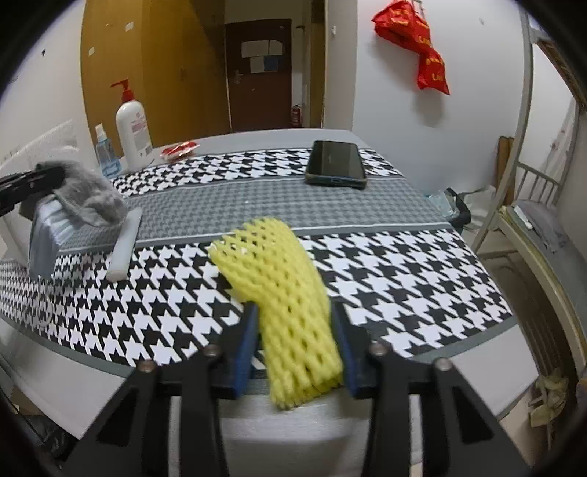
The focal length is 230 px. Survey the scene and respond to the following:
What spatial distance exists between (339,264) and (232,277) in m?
0.08

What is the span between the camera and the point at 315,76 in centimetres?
204.3

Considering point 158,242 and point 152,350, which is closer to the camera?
point 152,350

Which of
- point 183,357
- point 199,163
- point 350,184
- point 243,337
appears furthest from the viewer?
point 199,163

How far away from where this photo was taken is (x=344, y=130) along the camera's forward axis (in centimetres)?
49.0

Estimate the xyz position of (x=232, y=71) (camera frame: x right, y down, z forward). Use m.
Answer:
(-1.003, -2.876, 2.681)

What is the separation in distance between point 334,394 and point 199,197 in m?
0.25

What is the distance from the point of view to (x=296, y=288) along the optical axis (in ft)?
0.38

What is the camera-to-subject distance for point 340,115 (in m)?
1.32

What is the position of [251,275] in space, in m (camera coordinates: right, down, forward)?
(-0.025, 0.015, 0.127)

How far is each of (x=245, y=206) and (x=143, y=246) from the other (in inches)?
4.54

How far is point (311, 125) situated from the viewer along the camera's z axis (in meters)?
2.52

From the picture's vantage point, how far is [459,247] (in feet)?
0.59

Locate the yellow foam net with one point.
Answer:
(290, 294)

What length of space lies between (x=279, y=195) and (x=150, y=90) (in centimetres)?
154.7

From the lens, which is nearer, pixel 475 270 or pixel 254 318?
pixel 254 318

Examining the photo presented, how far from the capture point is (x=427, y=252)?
177mm

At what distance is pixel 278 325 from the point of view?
0.11 m
